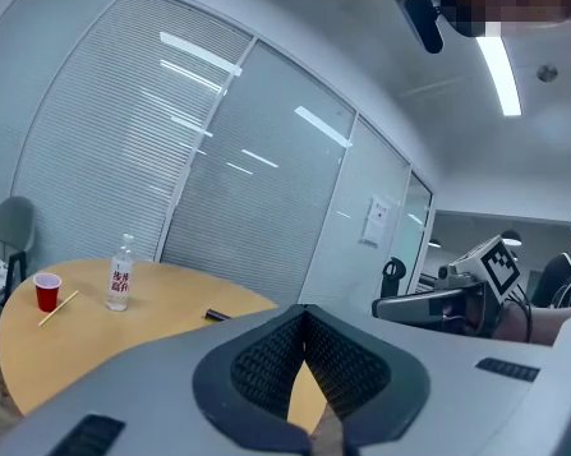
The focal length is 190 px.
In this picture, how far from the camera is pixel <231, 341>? 7.7 centimetres
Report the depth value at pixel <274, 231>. 139.6 centimetres
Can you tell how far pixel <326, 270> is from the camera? 169.7 centimetres
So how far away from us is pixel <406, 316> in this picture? 18.9 centimetres
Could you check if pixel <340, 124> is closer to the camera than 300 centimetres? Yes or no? Yes
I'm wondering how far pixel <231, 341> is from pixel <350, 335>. 5.0 centimetres
